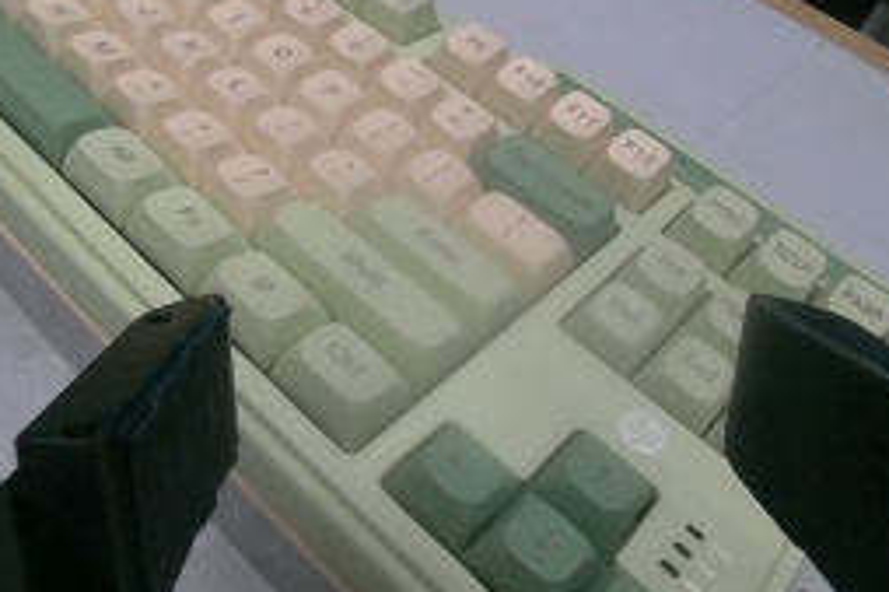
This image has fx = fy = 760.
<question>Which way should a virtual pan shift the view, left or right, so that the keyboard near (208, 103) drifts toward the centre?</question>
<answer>Left</answer>
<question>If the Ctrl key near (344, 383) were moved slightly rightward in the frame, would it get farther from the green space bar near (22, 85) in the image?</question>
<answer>Yes</answer>
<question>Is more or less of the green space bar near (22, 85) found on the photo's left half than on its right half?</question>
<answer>More</answer>
